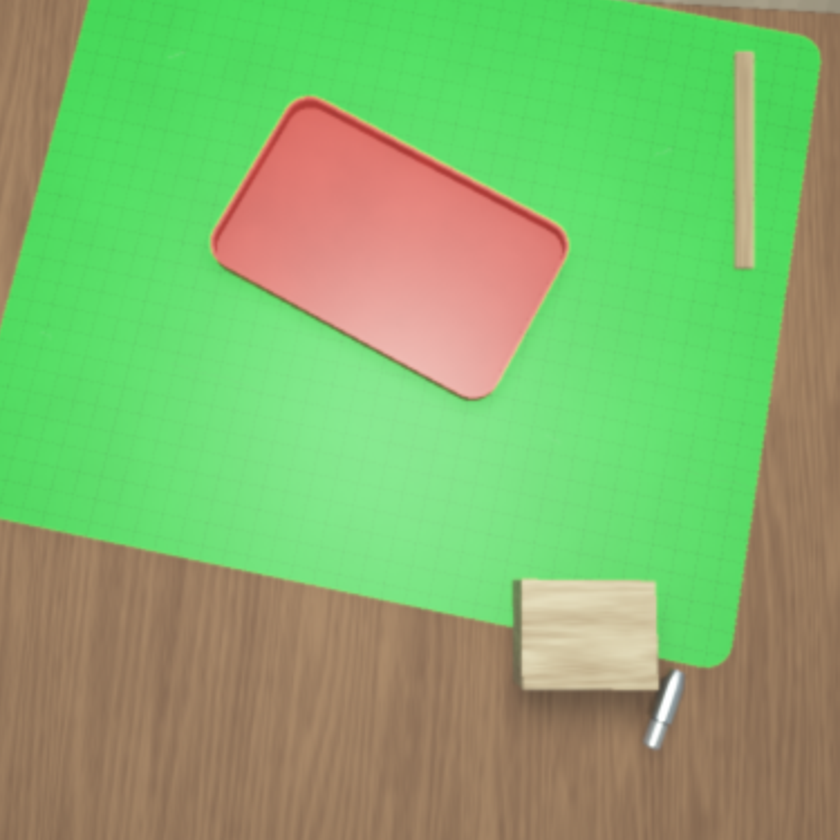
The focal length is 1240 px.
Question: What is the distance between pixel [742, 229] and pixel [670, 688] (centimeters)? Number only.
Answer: 23.7

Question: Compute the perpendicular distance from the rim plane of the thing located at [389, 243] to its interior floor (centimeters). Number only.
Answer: 1.2

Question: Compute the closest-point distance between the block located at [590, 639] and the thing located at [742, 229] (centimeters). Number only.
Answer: 17.0

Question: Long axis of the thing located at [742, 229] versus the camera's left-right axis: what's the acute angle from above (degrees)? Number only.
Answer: 87

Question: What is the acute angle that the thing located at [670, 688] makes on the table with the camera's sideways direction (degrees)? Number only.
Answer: 68

